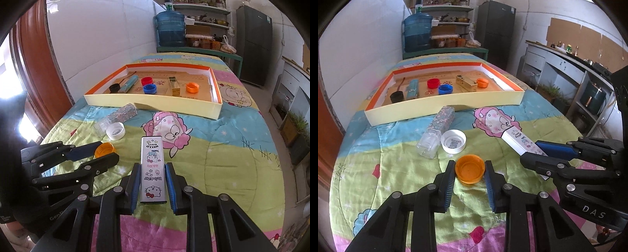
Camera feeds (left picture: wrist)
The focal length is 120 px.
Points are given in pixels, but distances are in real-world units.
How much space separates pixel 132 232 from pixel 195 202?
0.264ft

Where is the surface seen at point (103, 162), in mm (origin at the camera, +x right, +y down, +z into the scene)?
(-58, 30, 126)

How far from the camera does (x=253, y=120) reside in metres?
0.18

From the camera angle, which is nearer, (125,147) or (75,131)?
(125,147)

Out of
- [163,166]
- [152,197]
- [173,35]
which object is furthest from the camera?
[173,35]

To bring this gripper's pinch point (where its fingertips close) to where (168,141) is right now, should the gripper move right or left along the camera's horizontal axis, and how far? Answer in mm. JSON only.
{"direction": "right", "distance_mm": 20}

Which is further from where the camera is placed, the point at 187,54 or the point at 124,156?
the point at 187,54

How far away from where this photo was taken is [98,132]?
194mm

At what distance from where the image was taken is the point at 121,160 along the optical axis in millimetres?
154

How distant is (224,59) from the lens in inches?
58.34

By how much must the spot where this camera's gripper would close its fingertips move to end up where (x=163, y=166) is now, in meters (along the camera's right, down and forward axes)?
(0.010, -0.005, -0.009)

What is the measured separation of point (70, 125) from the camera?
22.3cm

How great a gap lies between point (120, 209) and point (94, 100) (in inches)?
9.91

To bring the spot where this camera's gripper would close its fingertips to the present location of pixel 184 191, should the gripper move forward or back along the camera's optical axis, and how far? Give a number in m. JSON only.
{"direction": "back", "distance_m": 0.054}

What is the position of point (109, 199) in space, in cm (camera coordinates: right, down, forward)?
(-2.9, 4.2, 6.6)

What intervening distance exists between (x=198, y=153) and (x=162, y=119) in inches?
3.15

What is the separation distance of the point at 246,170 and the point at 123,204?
0.502 feet

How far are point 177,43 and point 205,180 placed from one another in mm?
1142

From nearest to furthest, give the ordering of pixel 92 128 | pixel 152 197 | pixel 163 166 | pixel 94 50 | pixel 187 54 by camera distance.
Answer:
pixel 152 197
pixel 163 166
pixel 92 128
pixel 94 50
pixel 187 54

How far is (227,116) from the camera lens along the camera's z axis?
0.19m

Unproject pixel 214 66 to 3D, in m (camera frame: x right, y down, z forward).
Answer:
(0.272, -0.306, 0.411)

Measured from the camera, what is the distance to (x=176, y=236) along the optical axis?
3.33 inches

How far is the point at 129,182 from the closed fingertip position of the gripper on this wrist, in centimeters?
4.6

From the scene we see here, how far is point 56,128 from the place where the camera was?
226mm

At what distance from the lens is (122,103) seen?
0.23 m

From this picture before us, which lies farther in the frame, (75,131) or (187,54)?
(187,54)

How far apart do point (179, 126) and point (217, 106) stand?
0.233ft
